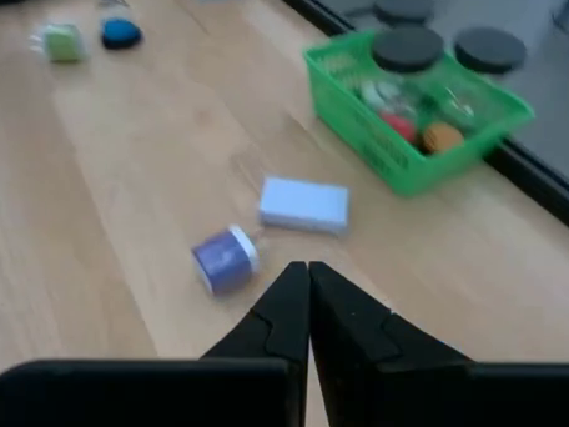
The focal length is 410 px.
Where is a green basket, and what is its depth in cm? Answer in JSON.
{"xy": [343, 68], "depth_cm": 36.3}
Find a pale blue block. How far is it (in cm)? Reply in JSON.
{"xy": [302, 205], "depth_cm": 28.9}
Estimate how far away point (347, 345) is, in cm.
6.8
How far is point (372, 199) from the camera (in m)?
0.315
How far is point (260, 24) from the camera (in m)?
0.475
